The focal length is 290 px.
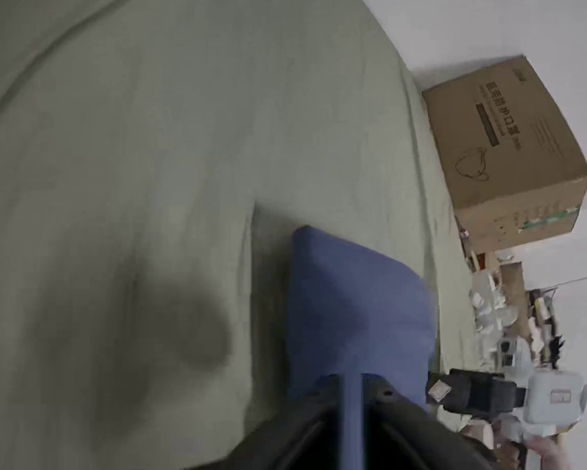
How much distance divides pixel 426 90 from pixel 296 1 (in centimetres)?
100.0

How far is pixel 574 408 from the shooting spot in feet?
0.600

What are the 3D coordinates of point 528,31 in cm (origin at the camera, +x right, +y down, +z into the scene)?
(83.5, -82.6, 69.0)

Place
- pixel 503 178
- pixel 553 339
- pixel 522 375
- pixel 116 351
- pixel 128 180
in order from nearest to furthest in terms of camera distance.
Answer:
pixel 116 351, pixel 128 180, pixel 522 375, pixel 503 178, pixel 553 339

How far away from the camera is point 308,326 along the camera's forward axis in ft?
0.506

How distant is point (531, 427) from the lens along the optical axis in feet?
0.677

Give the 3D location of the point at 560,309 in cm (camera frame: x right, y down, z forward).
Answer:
(285.2, 77.8, 216.2)

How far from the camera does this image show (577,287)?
2090mm

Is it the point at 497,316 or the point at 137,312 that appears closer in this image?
the point at 137,312

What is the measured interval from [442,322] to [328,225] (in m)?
0.329

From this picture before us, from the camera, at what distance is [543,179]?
2.202ft

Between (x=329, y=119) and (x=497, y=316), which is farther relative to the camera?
(x=497, y=316)

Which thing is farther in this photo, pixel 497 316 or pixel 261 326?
pixel 497 316

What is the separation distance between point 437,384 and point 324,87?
36.1 centimetres

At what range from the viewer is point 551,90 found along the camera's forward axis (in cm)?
90.8

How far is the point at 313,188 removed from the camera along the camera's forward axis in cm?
23.4

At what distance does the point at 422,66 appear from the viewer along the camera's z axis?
987 mm

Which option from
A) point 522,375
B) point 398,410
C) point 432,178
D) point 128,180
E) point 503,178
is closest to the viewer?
point 398,410

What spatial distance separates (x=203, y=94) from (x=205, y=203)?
0.241 feet

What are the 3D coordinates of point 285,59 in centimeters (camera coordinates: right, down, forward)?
(-1.5, -17.1, 25.5)

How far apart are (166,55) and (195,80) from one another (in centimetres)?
2.6

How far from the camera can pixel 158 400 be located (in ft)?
0.339

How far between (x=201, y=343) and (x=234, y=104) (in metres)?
0.150
